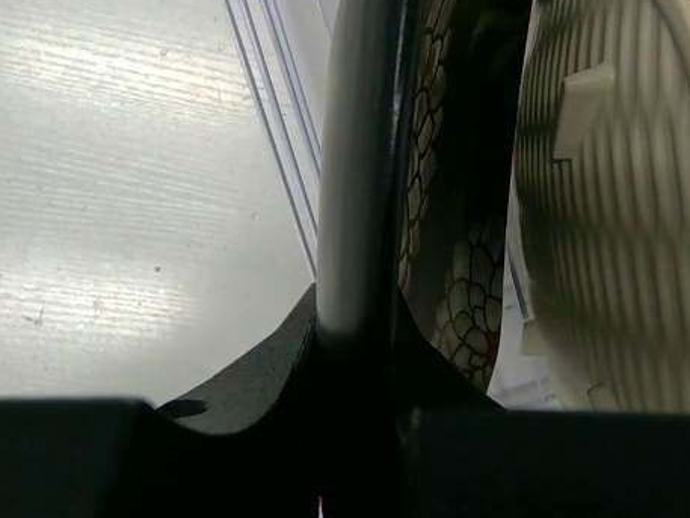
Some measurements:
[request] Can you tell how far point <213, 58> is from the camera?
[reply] approx. 322 millimetres
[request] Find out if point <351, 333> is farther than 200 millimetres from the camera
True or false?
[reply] false
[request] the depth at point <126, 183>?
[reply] approx. 333 millimetres
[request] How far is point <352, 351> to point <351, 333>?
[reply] approx. 3 millimetres
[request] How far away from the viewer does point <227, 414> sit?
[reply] approx. 74 millimetres
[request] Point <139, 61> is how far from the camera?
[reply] approx. 322 millimetres
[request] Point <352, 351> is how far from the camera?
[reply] approx. 97 millimetres
